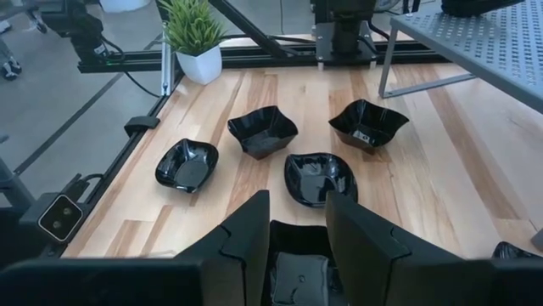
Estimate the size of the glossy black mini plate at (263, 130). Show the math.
Physical size ≈ 8.3 cm
Edge pixels: (239, 142), (288, 118)
Size in pixels = √((288 − 239)² + (142 − 118)²) = 55 px
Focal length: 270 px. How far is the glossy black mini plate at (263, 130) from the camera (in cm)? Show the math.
Depth = focal length × physical size / size in pixels = 270 × 8.3 / 55 = 40.7 cm
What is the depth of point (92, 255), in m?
0.315
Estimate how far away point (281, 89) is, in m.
0.541
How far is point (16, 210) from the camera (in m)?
0.371
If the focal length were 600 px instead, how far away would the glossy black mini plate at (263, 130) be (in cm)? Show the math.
Depth = focal length × physical size / size in pixels = 600 × 8.3 / 55 = 90.5 cm
